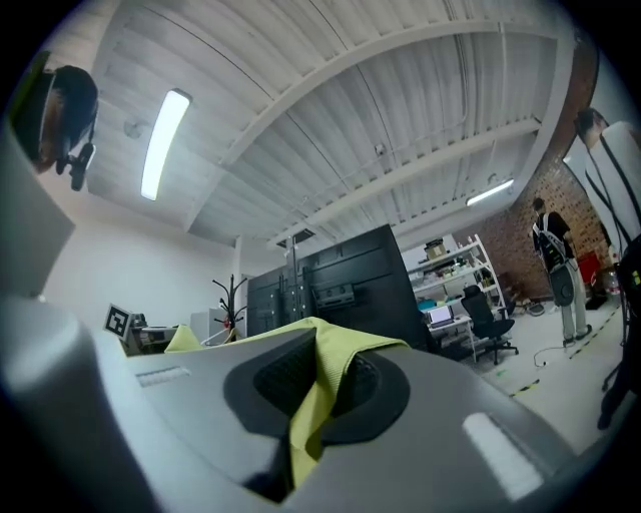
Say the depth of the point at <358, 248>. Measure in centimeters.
77.7 cm.
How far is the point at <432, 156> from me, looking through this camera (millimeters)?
1490 mm.
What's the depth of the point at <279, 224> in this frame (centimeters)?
260.8 cm.
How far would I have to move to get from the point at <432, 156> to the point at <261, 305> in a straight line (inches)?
97.7 in.
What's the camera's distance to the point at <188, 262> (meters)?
1.869 m.
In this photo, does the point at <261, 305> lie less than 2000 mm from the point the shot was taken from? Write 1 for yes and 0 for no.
1
